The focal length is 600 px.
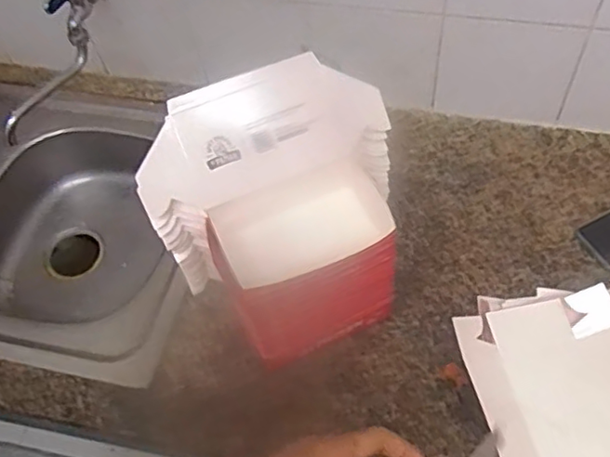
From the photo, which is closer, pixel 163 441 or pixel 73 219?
pixel 163 441

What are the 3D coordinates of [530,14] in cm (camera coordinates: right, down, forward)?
(31.4, -29.8, 82.8)

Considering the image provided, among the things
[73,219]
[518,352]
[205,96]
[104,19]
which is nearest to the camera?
[205,96]

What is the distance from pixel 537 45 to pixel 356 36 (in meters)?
0.269

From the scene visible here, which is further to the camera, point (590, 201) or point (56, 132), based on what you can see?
point (56, 132)

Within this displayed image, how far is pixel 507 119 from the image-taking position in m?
0.995

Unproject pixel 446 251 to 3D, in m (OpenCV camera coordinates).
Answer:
(0.210, 0.034, 0.885)

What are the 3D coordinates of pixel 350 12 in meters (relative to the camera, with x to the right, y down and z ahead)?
(0.069, -0.332, 0.921)

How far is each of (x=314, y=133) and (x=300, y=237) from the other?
0.430ft

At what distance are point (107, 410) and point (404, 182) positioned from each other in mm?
547

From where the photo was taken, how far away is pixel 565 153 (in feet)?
3.136

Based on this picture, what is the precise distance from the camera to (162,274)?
93.9 cm

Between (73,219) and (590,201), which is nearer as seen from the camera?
(590,201)

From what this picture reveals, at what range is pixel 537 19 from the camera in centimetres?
83.4

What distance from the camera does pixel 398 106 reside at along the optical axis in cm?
102.4

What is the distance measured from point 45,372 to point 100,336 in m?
0.086

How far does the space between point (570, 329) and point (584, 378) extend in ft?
0.208

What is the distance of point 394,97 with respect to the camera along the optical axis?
100.5 centimetres

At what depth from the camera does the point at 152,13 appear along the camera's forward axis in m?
1.042

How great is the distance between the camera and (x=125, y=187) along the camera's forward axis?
3.871ft

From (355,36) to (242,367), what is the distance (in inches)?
20.85

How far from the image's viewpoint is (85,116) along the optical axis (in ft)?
3.680

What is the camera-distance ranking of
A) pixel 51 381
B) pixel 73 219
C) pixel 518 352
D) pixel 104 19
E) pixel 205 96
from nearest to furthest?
pixel 205 96 < pixel 518 352 < pixel 51 381 < pixel 104 19 < pixel 73 219
